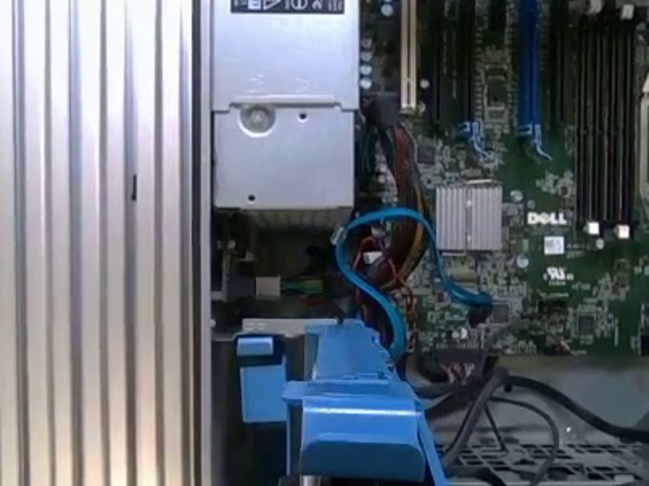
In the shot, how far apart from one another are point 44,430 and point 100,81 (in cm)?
24.6

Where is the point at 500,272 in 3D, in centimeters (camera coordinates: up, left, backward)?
(-2.1, -11.8, -43.5)

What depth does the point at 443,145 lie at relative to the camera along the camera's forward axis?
1.431ft

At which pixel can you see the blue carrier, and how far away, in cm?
[366,475], 10.3 cm

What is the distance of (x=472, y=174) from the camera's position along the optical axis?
17.06 inches

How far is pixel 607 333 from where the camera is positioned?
0.44 metres

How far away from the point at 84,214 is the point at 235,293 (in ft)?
0.60

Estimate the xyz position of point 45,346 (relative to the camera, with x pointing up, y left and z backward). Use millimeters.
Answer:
(-72, 193, -428)

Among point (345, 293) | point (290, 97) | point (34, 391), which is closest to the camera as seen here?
point (290, 97)

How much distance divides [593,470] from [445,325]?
0.13m

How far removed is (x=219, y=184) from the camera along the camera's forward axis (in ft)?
0.94

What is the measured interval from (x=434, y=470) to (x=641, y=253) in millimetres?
382

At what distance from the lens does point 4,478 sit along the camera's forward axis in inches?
16.53

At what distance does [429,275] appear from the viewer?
0.43 metres

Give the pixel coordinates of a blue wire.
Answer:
(392,214)

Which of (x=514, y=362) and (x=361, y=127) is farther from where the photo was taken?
(x=514, y=362)

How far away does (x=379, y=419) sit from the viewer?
0.353ft

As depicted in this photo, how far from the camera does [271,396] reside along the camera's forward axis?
0.947 ft

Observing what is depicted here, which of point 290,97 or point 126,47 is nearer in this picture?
point 290,97
